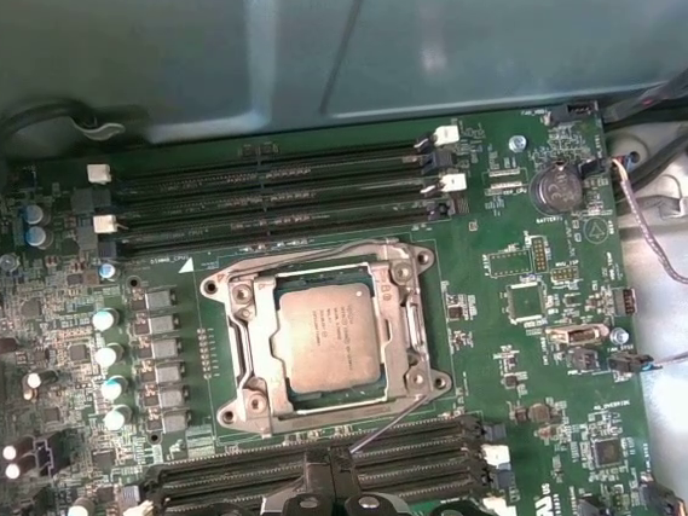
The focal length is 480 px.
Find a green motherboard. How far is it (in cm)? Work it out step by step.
Pixel: (265, 294)
Opposite edges: (6, 392), (631, 330)
Size in pixels = √((631 − 6)² + (392 − 330)²) = 628 px
True size ≈ 27.9 cm
Distance from the camera = focal length × true size ÷ size in pixels = 480 × 27.9 ÷ 628 = 21.3 cm
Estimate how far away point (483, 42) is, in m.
0.156
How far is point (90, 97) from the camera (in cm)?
16.4
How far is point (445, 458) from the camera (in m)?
0.207
